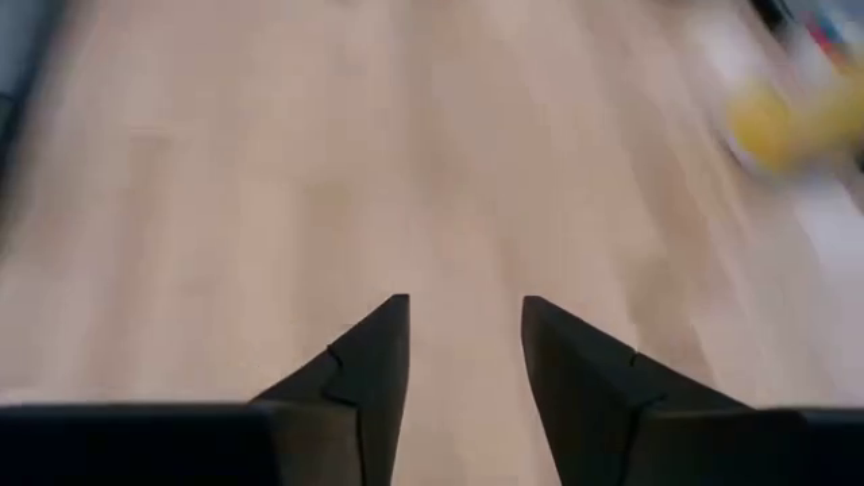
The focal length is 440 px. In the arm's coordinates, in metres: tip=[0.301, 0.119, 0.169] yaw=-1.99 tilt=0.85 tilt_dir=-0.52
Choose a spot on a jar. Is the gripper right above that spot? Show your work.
Jar: at (782, 122)
Going straight down, the gripper lands at: (413, 411)
Offset right in the image ≈ 0.299 m
Offset up in the image ≈ 0.224 m
Image right, in the arm's axes = (cos(yaw), sin(yaw)) = (cos(-1.99), sin(-1.99)) = (-0.407, -0.913)
Image up, in the arm's axes = (-sin(yaw), cos(yaw)) = (0.913, -0.407)
Move = offset right · image right + offset up · image up = 0.299 · (-0.407, -0.913) + 0.224 · (0.913, -0.407) = (0.083, -0.364) m
Goal = tip + move = (0.301, 0.119) + (0.083, -0.364) = (0.384, -0.245) m
Length of the move = √(0.083² + (-0.364)²) = 0.373 m
Lined up (within 0.02 m)? 0.373 ≥ 0.02, so no
